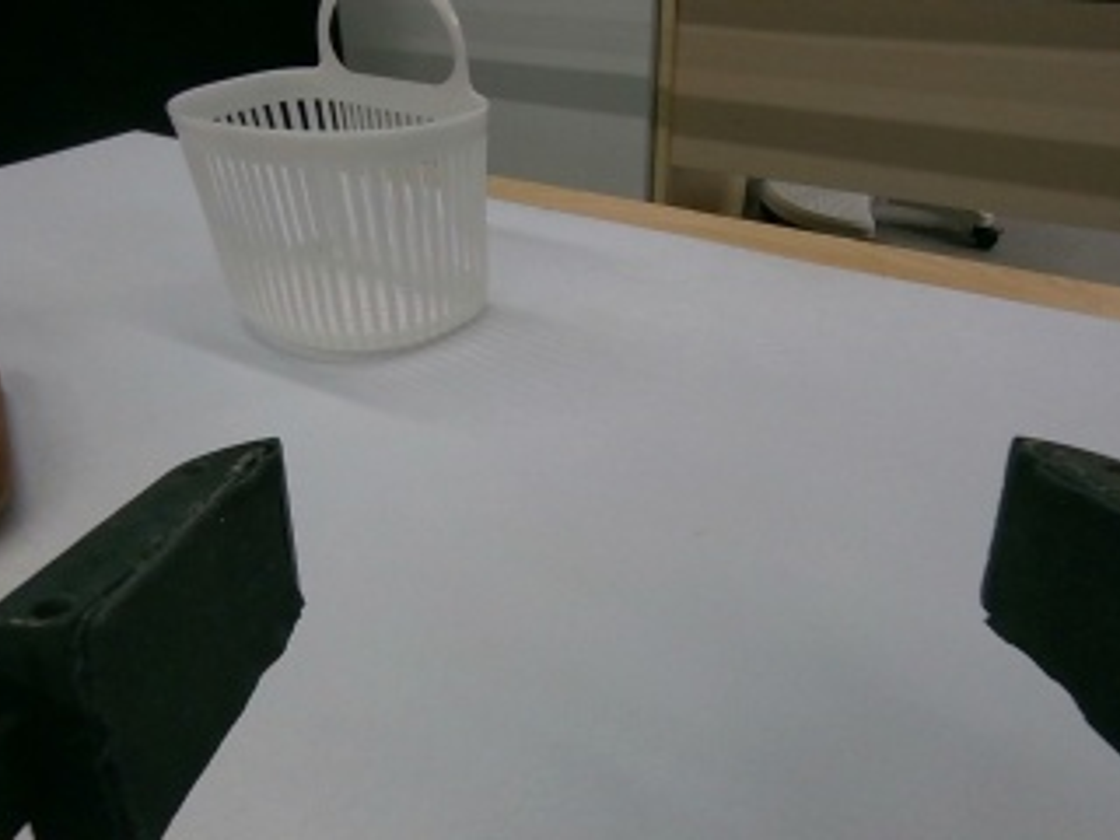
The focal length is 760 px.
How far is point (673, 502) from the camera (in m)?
0.249
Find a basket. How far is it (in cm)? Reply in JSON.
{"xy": [334, 155], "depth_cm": 27.4}
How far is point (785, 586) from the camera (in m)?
0.219
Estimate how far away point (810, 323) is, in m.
0.349
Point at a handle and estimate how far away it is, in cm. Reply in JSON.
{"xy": [456, 78], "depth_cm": 31.7}
